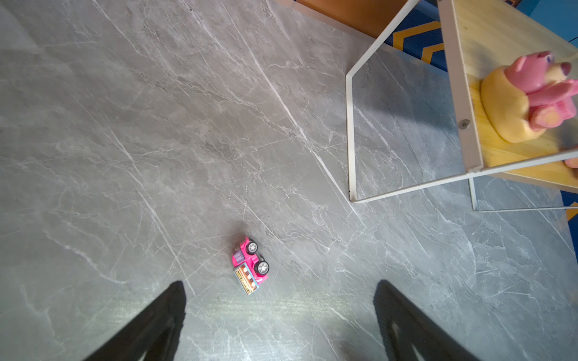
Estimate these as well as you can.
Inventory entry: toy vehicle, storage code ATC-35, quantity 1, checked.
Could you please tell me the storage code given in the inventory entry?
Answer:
The storage code is ATC-35.
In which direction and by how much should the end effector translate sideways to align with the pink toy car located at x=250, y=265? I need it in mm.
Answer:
31 to the left
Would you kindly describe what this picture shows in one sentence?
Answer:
A small pink toy car lies on a grey marble-patterned floor between two dark gripper fingers, near a white-framed piece of furniture with a pink and yellow figure on its wooden top.
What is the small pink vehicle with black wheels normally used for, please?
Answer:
It is normally used as a toy for children to play with.
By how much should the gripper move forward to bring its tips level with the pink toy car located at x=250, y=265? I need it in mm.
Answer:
91
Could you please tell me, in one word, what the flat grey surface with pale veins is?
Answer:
Floor
